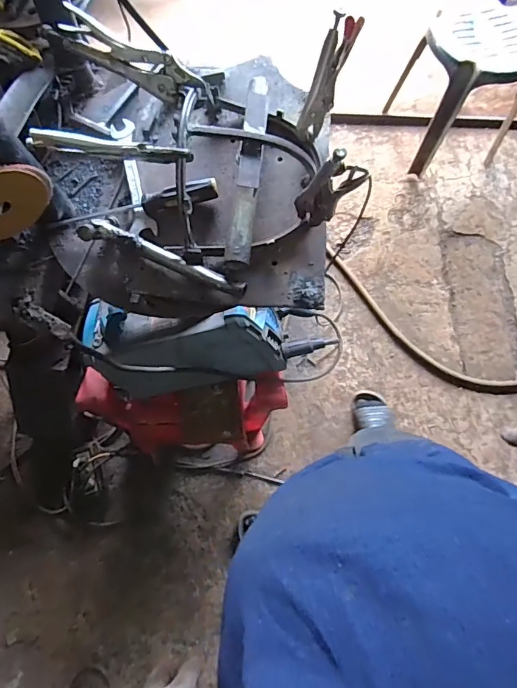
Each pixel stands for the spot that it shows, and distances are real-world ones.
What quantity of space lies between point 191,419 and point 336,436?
0.431 meters

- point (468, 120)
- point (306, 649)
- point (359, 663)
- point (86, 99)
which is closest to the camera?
point (359, 663)

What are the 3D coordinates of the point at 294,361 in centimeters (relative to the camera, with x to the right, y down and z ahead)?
(10.8, 3.6, 142.6)

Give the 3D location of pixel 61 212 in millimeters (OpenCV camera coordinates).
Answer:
(-277, -190, 635)

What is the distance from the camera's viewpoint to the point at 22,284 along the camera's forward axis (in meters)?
0.656

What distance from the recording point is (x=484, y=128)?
154.7 cm

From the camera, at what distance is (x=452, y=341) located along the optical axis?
1424 millimetres

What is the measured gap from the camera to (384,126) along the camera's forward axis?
1565 millimetres

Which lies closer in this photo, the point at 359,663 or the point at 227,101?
the point at 359,663

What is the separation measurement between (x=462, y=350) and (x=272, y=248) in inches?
39.97

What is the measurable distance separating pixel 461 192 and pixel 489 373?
0.609 meters

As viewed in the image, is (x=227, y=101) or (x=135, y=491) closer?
(x=227, y=101)

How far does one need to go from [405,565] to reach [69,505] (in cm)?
122.1

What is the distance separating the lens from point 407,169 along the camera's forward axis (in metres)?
1.516

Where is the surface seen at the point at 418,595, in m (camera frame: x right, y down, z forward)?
(0.084, 0.127, 0.269)

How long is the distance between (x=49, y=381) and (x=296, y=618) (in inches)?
43.40

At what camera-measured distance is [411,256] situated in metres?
1.478

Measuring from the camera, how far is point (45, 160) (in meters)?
0.684

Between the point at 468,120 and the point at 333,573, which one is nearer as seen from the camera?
the point at 333,573

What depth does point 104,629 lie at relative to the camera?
1286mm

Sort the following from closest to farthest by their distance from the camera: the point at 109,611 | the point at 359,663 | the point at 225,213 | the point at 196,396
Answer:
1. the point at 359,663
2. the point at 225,213
3. the point at 196,396
4. the point at 109,611

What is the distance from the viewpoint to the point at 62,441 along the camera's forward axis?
1.329 metres

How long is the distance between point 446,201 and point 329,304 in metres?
0.549
